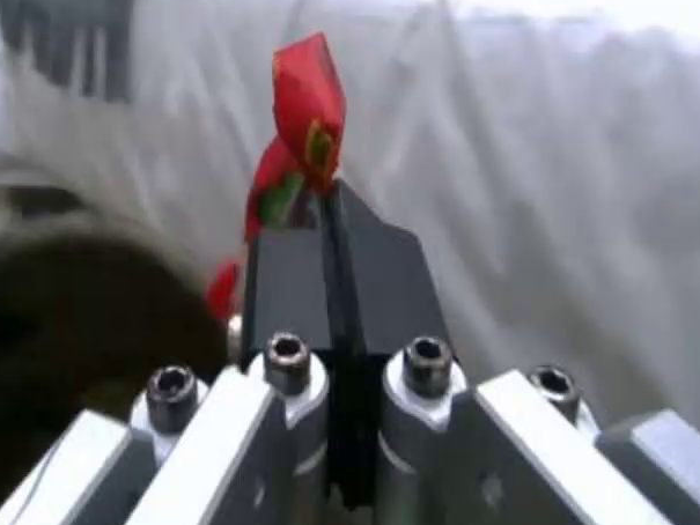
farther object (the point at x=171, y=79 | the point at x=683, y=365):
the point at x=171, y=79
the point at x=496, y=190 z-depth:
39.6 cm
range to the point at x=7, y=141:
85.4 cm
the point at x=88, y=119 depth from viewpoint:
71.5 cm
